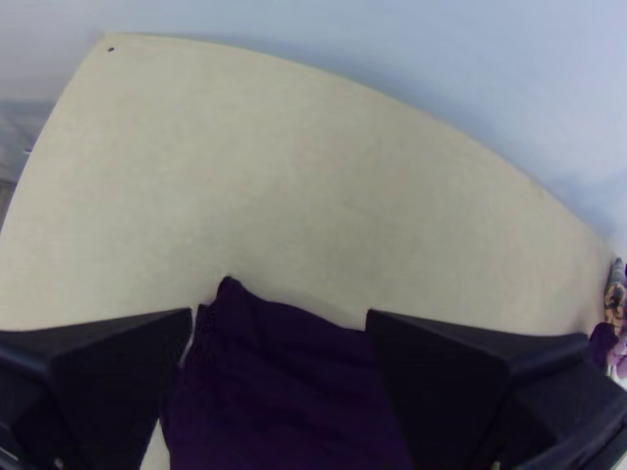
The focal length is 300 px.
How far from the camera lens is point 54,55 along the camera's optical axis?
21.8cm

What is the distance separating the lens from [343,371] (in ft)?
0.683

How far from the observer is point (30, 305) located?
0.146 meters

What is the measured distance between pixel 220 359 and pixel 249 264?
7.0cm

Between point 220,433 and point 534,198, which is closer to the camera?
point 220,433

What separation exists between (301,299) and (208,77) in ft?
0.685

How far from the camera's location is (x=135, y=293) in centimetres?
17.8

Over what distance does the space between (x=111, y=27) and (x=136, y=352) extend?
1.100 feet

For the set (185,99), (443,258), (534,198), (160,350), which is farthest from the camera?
(534,198)

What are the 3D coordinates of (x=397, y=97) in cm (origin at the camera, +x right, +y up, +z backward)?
(10.1, 15.8, -31.3)

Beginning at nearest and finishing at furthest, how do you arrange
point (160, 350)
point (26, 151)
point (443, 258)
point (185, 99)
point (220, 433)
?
point (160, 350), point (220, 433), point (185, 99), point (443, 258), point (26, 151)

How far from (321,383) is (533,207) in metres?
0.369

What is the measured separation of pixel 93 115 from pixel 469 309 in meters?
0.392

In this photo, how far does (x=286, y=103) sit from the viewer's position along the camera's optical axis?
25.0 centimetres

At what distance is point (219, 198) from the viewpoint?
213 mm

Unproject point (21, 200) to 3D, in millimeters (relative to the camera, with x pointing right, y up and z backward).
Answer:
(-238, 31, -158)

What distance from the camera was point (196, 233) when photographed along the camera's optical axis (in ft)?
0.660

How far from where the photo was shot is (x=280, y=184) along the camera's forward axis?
0.230m

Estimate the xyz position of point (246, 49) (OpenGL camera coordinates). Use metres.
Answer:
(-0.062, 0.190, -0.259)

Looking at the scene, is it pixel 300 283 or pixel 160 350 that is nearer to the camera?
pixel 160 350

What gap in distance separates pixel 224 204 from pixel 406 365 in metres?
0.173

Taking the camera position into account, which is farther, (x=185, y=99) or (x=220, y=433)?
(x=185, y=99)

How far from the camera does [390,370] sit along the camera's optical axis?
0.287 ft
